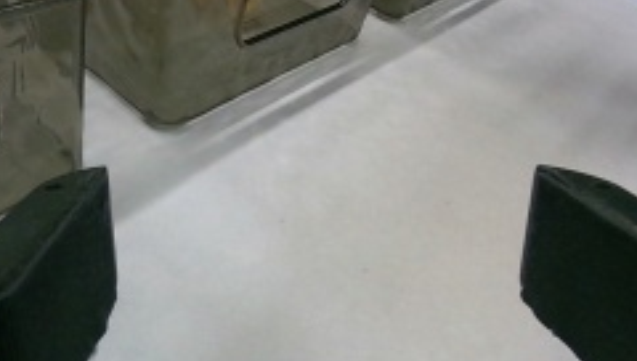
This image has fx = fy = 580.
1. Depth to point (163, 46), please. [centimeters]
Point (163, 46) is at a depth of 20.6 centimeters.
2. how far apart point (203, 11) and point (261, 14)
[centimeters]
The distance of point (203, 11) from point (261, 14) is about 12.2 centimeters.
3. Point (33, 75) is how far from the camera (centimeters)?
Measured from the camera, point (33, 75) is 15.6 centimeters away.
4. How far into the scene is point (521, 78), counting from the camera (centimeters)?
Along the camera's viewing axis, point (521, 78) is 35.2 centimeters out.
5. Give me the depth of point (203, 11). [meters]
The depth of point (203, 11) is 0.203 meters.
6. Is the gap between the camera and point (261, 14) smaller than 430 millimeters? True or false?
True
